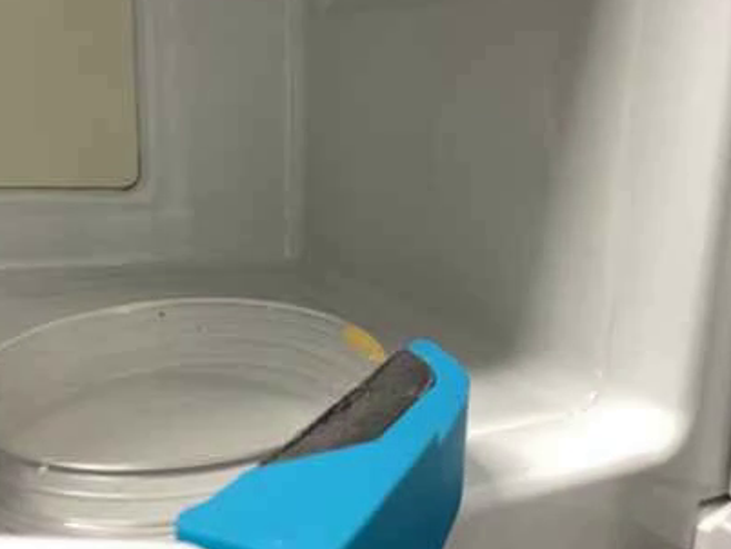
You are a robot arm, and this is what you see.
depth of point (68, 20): 14.6 inches.
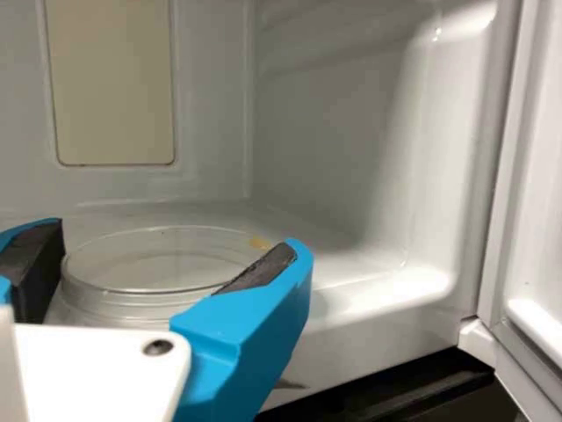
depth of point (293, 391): 6.5 inches.
